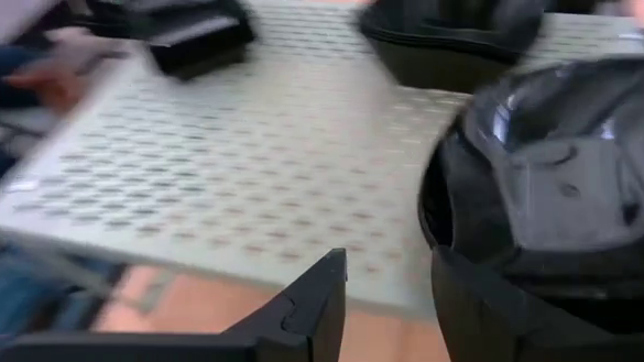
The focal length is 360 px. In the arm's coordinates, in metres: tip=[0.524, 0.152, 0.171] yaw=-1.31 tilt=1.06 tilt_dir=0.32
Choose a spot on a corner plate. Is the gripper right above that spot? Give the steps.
Corner plate: pixel (570, 187)
Where the gripper would land: (387, 296)
Error right in the picture ≈ 0.056 m
Error up in the picture ≈ 0.014 m
Picture right, in the arm's axes = (cos(yaw), sin(yaw)) = (cos(-1.31), sin(-1.31)) = (0.258, -0.966)
Picture up, in the arm's axes = (-sin(yaw), cos(yaw)) = (0.966, 0.258)
Move = error right × picture right + error up × picture up = 0.056 × (0.258, -0.966) + 0.014 × (0.966, 0.258) = (0.028, -0.050) m
Target = tip + move = (0.524, 0.152) + (0.028, -0.050) = (0.552, 0.102) m
Length of the move = √(0.028² + (-0.050)²) = 0.057 m
Lined up (within 0.02 m)? 0.057 ≥ 0.02, so no
